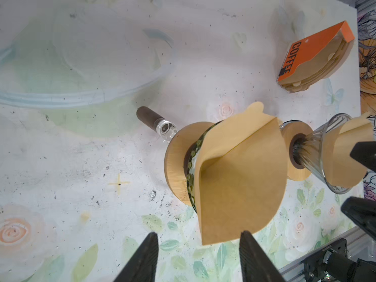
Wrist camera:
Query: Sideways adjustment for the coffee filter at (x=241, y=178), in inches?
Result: 1.7 in to the right.
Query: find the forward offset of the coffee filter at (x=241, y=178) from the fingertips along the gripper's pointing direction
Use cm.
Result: 7.9 cm.
